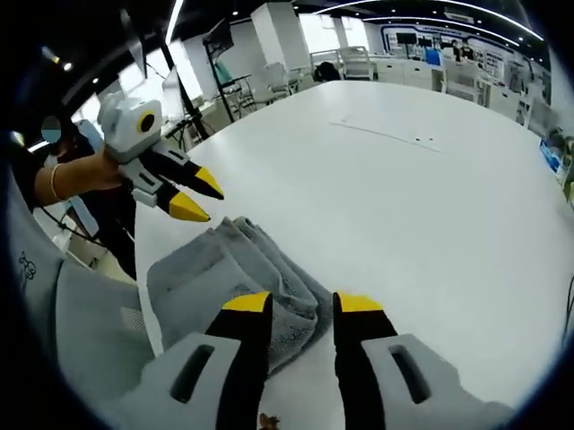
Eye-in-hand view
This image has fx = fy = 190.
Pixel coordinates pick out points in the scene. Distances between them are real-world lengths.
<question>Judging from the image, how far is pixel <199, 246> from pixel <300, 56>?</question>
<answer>474.7cm.</answer>
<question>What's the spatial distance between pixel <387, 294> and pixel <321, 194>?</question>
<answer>16.9cm.</answer>
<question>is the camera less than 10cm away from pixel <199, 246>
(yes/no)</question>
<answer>No.</answer>
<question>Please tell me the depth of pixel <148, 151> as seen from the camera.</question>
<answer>18.4cm.</answer>
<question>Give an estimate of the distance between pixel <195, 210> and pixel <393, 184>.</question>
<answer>26.5cm.</answer>
